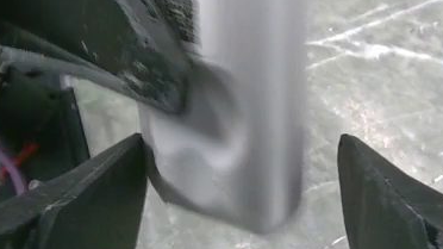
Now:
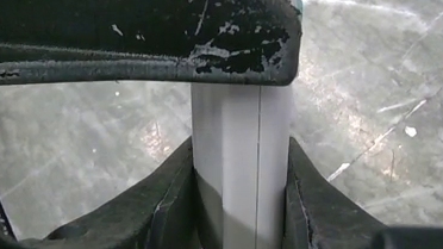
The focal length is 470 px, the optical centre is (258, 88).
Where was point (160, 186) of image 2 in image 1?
on the gripper
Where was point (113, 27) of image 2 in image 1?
moved
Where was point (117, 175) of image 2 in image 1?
hidden
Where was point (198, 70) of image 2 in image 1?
moved
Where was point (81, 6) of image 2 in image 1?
moved
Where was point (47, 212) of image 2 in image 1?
hidden
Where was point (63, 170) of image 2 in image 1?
hidden
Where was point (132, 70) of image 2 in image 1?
moved
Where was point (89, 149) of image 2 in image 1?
hidden
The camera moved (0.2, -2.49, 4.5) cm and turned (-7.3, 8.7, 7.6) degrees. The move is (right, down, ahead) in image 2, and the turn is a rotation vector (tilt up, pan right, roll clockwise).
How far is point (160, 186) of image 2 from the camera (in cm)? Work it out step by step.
In image 1: it moves with the camera, so can't triangulate
Depth by eye ≈ 9.9 cm
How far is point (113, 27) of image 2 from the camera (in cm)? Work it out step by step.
In image 1: it moved, so can't triangulate
Depth by eye ≈ 7.8 cm
